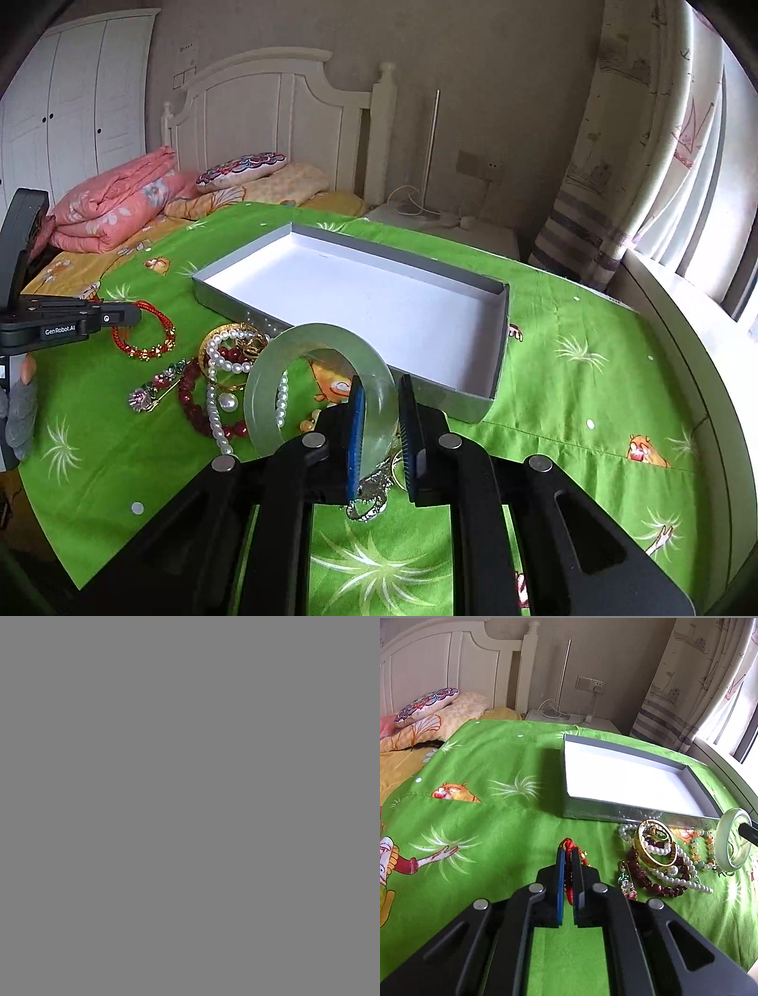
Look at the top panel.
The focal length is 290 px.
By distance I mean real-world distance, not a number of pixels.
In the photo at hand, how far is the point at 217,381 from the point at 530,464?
21.4 cm

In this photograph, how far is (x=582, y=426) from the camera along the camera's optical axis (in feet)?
0.633

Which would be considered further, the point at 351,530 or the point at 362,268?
the point at 362,268

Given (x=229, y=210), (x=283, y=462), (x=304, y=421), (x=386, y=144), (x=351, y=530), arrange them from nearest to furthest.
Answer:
1. (x=283, y=462)
2. (x=351, y=530)
3. (x=304, y=421)
4. (x=229, y=210)
5. (x=386, y=144)

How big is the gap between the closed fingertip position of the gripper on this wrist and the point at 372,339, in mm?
130

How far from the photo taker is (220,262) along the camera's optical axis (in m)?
0.286

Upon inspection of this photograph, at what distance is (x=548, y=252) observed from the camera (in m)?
0.708

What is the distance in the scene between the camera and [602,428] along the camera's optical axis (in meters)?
0.191

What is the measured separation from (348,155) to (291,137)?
11.42 inches

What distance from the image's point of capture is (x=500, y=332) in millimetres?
252

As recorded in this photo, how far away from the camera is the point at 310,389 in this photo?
0.211 m

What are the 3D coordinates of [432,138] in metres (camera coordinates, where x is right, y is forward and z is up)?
(0.178, 0.871, 0.606)

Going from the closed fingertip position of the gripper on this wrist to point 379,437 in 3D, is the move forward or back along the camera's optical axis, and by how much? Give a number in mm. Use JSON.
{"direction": "back", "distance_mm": 22}

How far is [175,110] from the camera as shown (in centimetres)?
115.8

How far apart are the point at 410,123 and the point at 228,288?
0.976 meters

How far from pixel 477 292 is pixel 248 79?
4.749 ft

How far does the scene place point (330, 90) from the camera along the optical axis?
903 mm

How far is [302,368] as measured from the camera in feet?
0.741

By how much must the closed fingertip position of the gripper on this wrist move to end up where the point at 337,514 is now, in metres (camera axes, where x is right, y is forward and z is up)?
(-0.026, 0.010, -0.080)

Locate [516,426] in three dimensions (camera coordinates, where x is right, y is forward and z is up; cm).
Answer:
(10.4, 19.5, -8.7)

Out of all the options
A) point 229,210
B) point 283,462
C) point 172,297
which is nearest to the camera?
point 283,462

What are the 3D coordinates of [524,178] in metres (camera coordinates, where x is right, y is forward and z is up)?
(0.524, 0.897, 0.490)

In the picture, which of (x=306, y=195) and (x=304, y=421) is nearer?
(x=304, y=421)

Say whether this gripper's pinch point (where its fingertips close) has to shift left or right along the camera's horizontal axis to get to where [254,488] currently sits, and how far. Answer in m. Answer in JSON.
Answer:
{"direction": "left", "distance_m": 0.034}

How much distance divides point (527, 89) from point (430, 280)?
0.940 meters

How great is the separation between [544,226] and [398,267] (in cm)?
62.6
